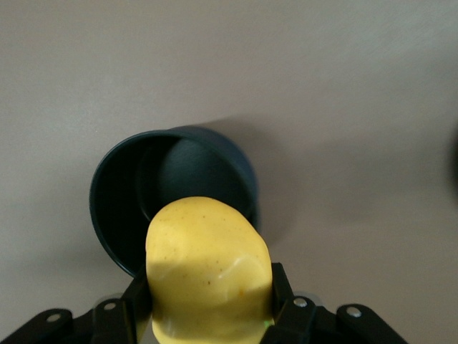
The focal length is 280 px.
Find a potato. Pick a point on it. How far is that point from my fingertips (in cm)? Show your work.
Where the fingertips would meet: at (212, 274), depth ≈ 16.4 cm
Potato: at (207, 269), depth ≈ 13.0 cm
Ahead = object depth − fingertip depth = 13.0 − 16.4 = -3.4 cm
Right of the fingertips ≈ 0.0 cm
Down from the fingertips ≈ -1.5 cm
Distance = √(ahead² + right² + down²) = √((-3.4)² + 0.0² + (-1.5)²) = 3.7 cm
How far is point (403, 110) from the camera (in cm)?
28.5
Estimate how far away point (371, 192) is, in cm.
31.4
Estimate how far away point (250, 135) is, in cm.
32.0
